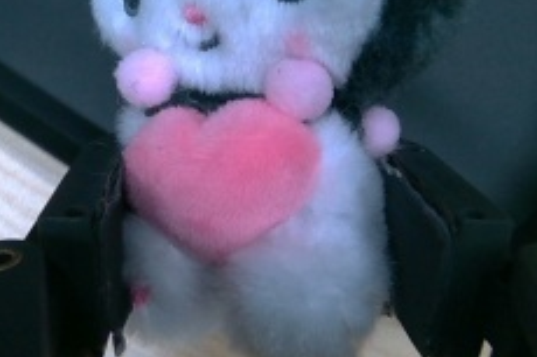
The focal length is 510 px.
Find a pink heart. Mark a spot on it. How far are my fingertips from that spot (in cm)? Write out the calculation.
Where the fingertips would meet: pixel (249, 183), depth ≈ 11.2 cm
Pink heart: pixel (222, 166), depth ≈ 7.4 cm
Ahead = object depth - fingertip depth = 7.4 - 11.2 = -3.8 cm
Right of the fingertips ≈ -0.7 cm
Down from the fingertips ≈ -0.5 cm
Straight-line distance = √(ahead² + right² + down²) = √((-3.8)² + (-0.7)² + (-0.5)²) = 3.9 cm
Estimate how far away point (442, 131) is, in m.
0.16
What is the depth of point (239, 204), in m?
0.07
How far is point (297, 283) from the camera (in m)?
0.08
